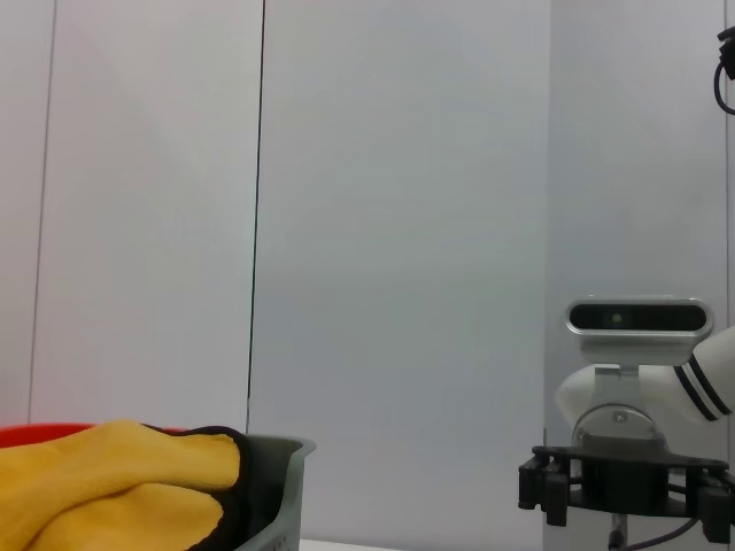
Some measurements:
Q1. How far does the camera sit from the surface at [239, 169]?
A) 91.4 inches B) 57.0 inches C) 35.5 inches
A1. C

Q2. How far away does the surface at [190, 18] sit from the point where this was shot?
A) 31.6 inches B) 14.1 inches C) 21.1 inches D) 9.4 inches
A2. A

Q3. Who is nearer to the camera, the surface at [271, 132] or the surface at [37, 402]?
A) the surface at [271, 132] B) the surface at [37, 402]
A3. B

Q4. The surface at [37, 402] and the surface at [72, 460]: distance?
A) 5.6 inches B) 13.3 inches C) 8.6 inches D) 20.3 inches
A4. A

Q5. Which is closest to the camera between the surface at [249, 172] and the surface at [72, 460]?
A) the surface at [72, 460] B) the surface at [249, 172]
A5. A

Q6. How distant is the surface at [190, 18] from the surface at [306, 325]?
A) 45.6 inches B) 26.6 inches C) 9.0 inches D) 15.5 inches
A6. D

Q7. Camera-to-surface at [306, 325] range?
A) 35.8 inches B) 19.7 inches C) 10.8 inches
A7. A

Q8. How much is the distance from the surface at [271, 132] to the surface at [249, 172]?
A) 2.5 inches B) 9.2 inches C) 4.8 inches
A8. A

